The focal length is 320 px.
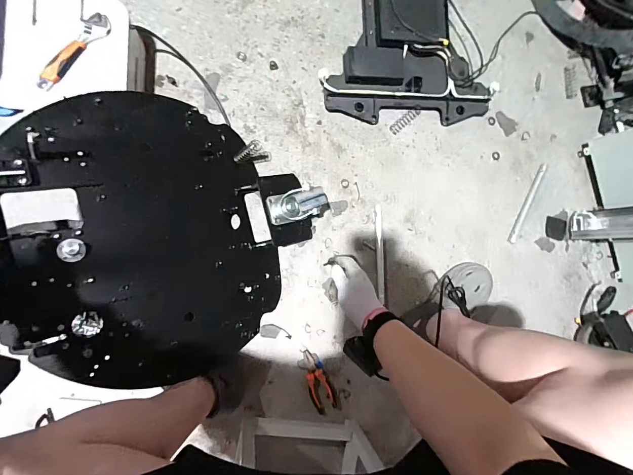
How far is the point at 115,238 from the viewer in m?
0.60

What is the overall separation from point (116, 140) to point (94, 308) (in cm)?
31.4

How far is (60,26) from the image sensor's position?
0.65 meters

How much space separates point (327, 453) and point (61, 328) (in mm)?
610

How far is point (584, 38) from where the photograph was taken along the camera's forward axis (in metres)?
0.92

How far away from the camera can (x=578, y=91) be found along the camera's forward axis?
0.94m

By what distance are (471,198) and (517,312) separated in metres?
0.35

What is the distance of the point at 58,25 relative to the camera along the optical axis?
25.37 inches

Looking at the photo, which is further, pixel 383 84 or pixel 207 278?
pixel 383 84

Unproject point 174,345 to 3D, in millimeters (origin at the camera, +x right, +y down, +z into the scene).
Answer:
(-270, 205, 617)

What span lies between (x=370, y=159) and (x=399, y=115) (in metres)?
0.14

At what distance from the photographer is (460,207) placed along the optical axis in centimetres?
88.9

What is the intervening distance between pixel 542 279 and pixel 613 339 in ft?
0.68

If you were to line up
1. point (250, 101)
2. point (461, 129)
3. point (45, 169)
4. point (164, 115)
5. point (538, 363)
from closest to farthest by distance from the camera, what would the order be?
point (538, 363) → point (45, 169) → point (164, 115) → point (250, 101) → point (461, 129)

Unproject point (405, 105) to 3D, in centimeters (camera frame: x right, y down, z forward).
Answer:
(23.2, -34.5, 84.7)

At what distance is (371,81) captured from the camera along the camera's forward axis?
0.81 metres

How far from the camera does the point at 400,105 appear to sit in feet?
2.77

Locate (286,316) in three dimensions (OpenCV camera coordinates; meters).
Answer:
(-0.074, 0.193, 0.797)

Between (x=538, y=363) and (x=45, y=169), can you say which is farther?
(x=45, y=169)

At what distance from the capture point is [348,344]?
1.849ft

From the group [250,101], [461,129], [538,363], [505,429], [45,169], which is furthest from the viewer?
[461,129]

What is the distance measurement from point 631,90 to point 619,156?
17.1 cm

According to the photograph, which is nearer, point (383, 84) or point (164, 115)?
point (164, 115)
